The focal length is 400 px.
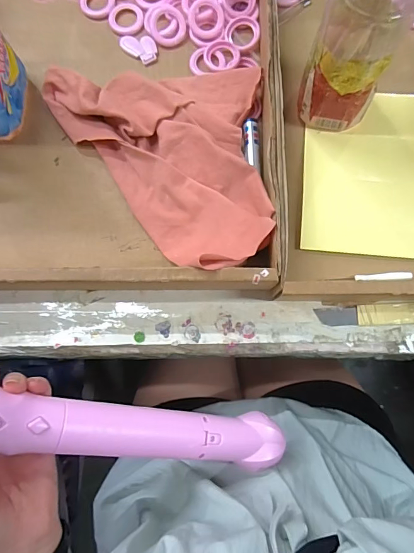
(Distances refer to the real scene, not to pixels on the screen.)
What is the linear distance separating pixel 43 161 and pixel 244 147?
0.670ft

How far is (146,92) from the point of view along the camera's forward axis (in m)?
0.389

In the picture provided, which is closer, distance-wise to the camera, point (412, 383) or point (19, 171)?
point (19, 171)

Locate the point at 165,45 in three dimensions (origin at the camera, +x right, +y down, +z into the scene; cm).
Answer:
(-4.4, -24.6, 42.2)

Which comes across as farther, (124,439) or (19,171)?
(19,171)

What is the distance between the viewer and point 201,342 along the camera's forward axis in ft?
1.219

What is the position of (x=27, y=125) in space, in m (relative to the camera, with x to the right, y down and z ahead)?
(-0.185, -0.156, 0.411)

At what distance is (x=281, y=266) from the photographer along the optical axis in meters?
0.326

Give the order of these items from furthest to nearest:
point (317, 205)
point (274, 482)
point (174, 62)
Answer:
1. point (174, 62)
2. point (317, 205)
3. point (274, 482)

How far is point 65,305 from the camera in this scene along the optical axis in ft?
1.253

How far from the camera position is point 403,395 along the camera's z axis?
1.028 meters

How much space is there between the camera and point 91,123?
0.392m

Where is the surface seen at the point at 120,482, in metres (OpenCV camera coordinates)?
(-0.098, 0.234, 0.449)

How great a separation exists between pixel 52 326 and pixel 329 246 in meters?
0.274

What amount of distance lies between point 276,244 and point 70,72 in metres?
0.274

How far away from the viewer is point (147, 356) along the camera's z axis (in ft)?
1.238

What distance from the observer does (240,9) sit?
1.416 feet

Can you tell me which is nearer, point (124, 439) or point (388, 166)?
point (124, 439)

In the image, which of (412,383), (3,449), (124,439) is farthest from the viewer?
(412,383)

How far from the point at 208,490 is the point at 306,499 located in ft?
0.276

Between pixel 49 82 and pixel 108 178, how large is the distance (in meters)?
0.116

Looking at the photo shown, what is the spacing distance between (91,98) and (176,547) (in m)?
0.385

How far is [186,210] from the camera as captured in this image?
1.249 ft
